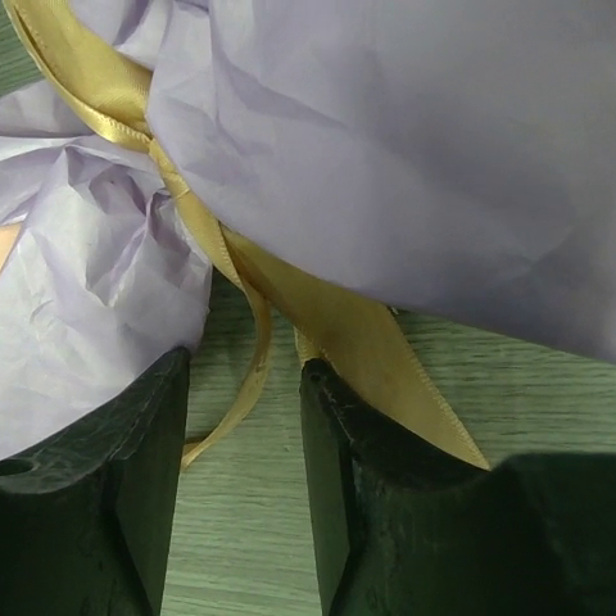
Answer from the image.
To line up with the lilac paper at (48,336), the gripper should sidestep left.
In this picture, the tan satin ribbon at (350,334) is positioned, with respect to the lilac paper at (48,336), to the right.
